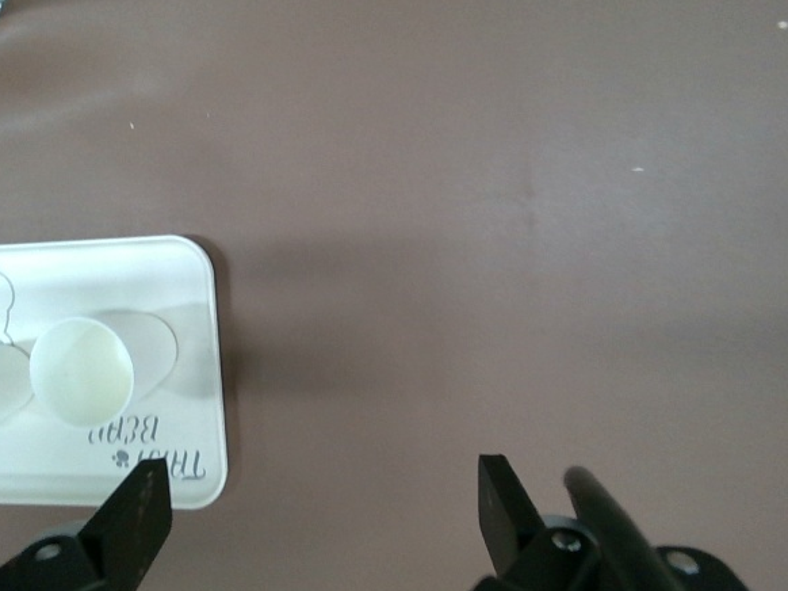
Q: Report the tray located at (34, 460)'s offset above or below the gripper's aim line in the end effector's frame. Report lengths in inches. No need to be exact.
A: 5 inches down
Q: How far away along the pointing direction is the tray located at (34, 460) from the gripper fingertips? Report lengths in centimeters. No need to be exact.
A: 27 centimeters
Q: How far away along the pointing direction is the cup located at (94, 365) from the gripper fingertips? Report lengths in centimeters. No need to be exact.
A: 20 centimeters
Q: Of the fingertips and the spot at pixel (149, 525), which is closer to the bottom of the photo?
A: The spot at pixel (149, 525)
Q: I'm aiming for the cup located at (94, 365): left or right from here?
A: Left
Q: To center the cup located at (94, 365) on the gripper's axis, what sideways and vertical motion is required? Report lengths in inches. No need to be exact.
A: 7 inches left, 1 inch down
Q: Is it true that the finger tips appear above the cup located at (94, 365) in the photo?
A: No
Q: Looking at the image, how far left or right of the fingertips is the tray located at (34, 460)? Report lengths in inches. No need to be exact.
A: 10 inches left
